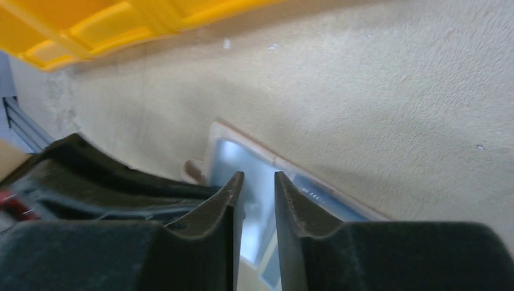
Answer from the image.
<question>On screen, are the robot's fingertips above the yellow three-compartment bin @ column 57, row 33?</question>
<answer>no</answer>
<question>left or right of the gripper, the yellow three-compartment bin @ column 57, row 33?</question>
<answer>left</answer>
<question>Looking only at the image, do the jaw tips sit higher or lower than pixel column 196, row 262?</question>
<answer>higher</answer>
